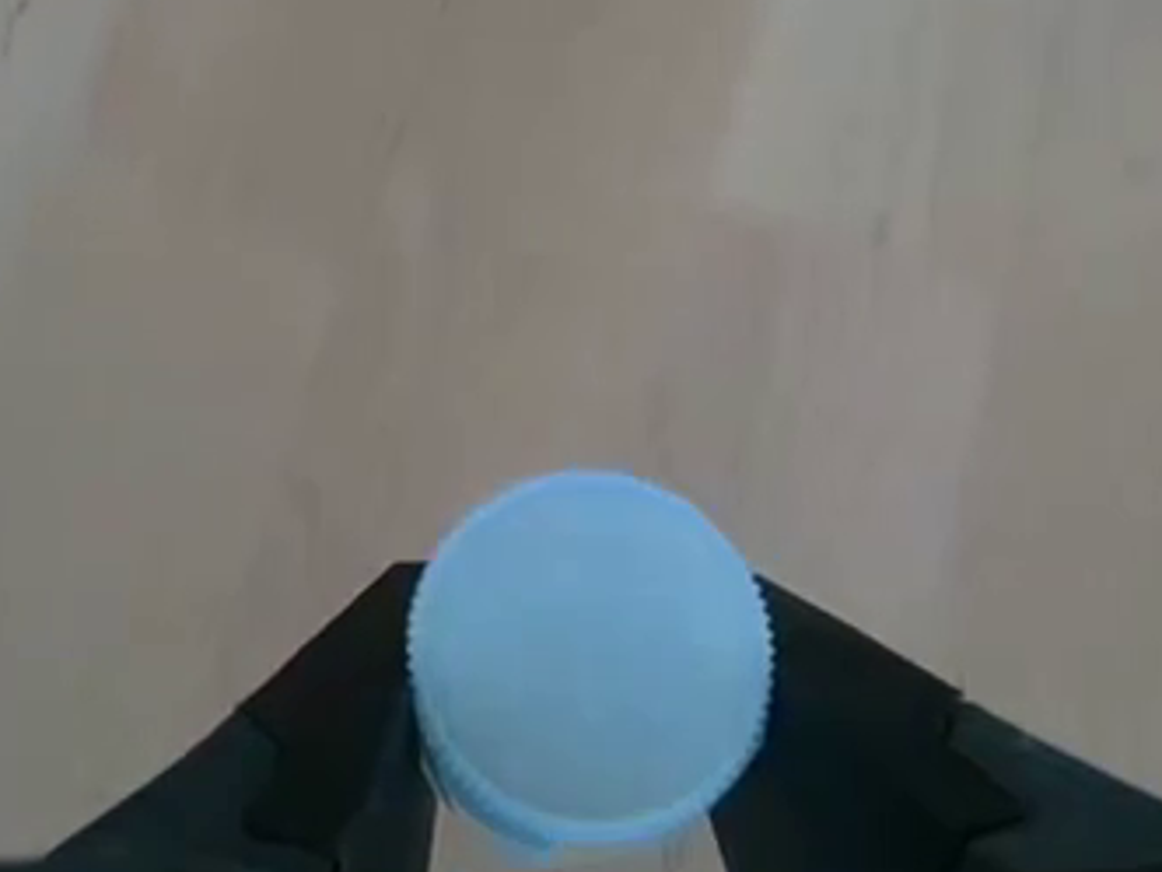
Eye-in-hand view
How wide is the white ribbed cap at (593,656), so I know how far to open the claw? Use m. Approx. 0.026 metres
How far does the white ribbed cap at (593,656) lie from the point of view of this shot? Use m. Approx. 0.081 metres
